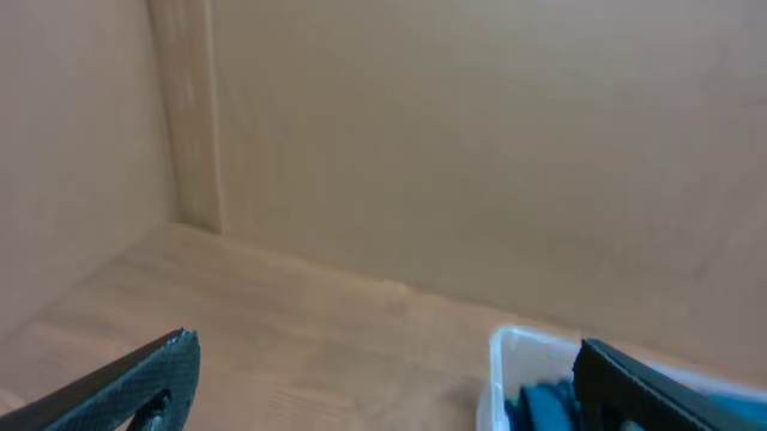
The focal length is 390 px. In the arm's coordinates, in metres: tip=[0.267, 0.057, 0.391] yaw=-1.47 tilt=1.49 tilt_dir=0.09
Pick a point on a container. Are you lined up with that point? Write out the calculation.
Container: at (533, 354)
Going straight down, the gripper lands: below the image
Gap right in the image: about 0.229 m
Gap up in the image: about 0.256 m
Image right, in the arm's axes = (cos(yaw), sin(yaw)) = (cos(-1.47), sin(-1.47)) = (0.101, -0.995)
Image up, in the arm's axes = (-sin(yaw), cos(yaw)) = (0.995, 0.101)
Move = gap right * image right + gap up * image up = 0.229 * (0.101, -0.995) + 0.256 * (0.995, 0.101) = (0.278, -0.202) m
Goal = tip + move = (0.267, 0.057) + (0.278, -0.202) = (0.545, -0.145) m
Distance to move = sqrt(0.278^2 + (-0.202)^2) = 0.344 m
Lined up (within 0.02 m)? 0.344 >= 0.02, so no
